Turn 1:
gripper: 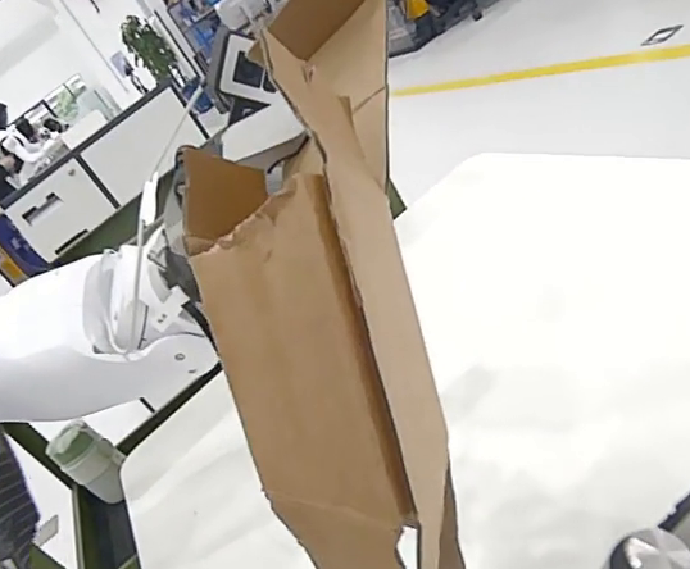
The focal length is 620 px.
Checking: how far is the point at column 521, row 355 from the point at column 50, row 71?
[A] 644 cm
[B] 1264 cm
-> A
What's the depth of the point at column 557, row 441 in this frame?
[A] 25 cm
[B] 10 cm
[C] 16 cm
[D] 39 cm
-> D
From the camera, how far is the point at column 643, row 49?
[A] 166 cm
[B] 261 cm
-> B
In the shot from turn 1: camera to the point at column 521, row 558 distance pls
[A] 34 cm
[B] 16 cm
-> A
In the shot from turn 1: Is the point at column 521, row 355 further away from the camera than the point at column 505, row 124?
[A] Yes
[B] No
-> B
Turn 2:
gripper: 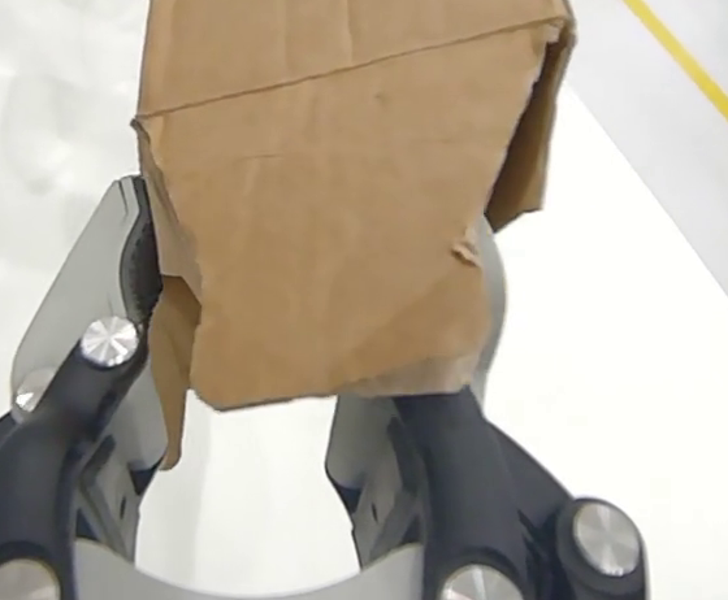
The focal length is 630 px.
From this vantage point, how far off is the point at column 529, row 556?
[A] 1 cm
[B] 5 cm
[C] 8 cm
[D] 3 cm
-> C
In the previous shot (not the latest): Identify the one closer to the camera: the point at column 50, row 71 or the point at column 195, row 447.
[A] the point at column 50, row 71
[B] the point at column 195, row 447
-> B
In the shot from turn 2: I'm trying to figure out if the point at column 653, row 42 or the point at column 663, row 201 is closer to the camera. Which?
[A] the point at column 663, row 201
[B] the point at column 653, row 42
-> A
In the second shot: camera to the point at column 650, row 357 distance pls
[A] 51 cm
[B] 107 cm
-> A
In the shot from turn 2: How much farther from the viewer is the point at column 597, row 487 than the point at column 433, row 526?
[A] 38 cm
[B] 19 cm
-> A
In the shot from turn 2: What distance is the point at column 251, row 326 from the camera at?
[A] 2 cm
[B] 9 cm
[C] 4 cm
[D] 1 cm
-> B
